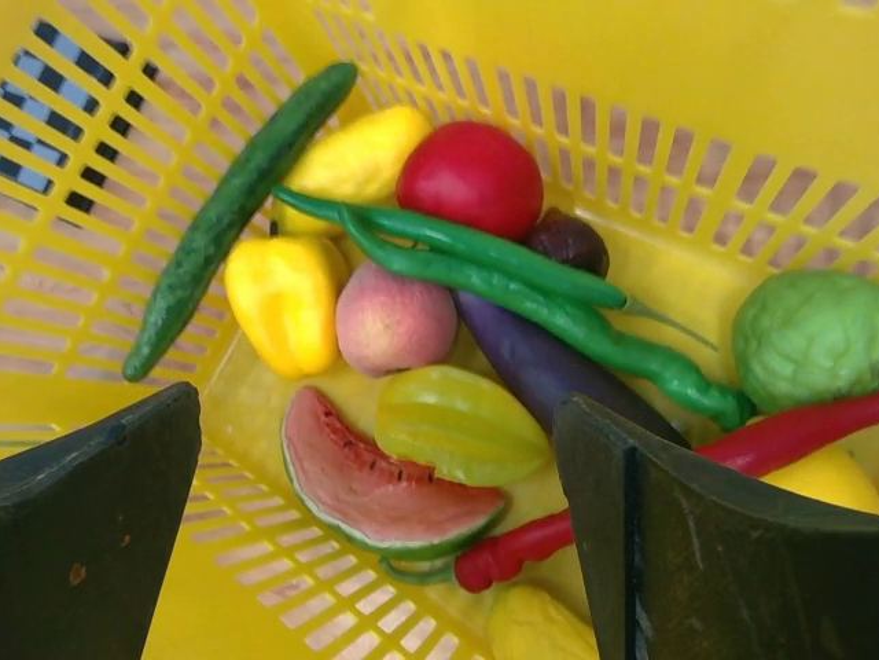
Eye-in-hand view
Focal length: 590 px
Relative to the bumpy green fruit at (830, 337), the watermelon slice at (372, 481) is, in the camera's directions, 193 millimeters left, 86 millimeters down and 102 millimeters forward.
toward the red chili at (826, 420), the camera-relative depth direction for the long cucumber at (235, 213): closer
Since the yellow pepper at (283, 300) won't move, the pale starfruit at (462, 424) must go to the left in the image to meet it.
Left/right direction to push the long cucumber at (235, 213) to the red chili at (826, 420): right.
